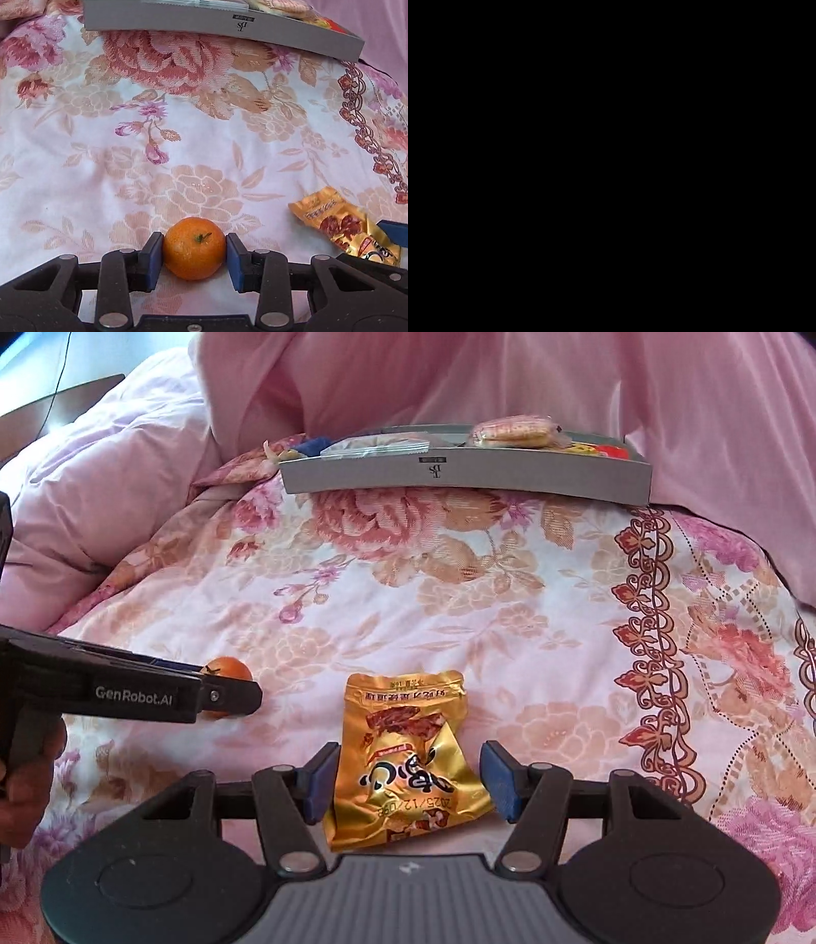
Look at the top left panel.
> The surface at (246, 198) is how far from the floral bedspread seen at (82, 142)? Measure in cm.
Close to 13.3 cm.
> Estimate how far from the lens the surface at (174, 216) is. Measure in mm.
I'd estimate 174 mm.
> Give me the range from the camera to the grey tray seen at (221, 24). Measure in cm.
Looks like 25.2 cm.
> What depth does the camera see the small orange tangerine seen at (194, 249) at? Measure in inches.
Around 5.0 in.
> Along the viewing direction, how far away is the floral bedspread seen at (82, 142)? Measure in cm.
Looks like 20.0 cm.
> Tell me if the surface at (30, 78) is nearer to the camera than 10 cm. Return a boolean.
false
